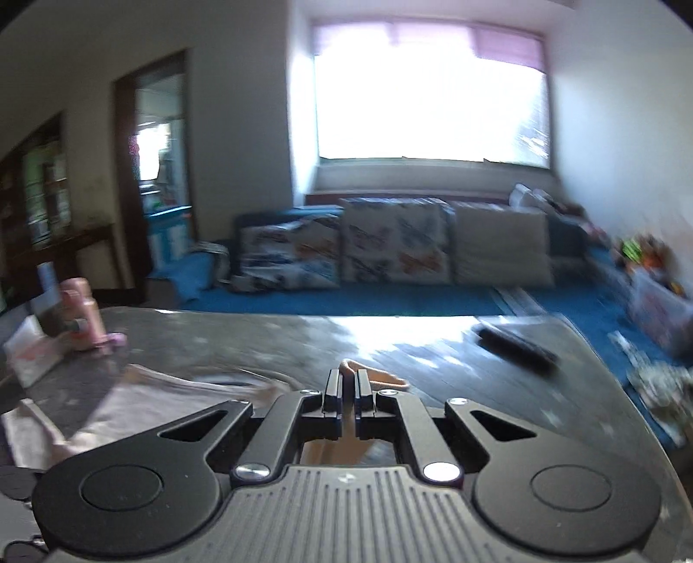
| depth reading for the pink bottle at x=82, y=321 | 0.50 metres |
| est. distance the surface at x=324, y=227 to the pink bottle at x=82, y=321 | 1.46 metres |
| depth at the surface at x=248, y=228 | 1.91 metres |
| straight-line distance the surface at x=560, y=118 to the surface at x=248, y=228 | 2.60 metres |
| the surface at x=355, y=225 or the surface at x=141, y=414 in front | the surface at x=141, y=414 |
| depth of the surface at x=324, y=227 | 1.82 metres |
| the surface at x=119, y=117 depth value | 1.89 metres |
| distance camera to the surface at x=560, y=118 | 1.90 metres |
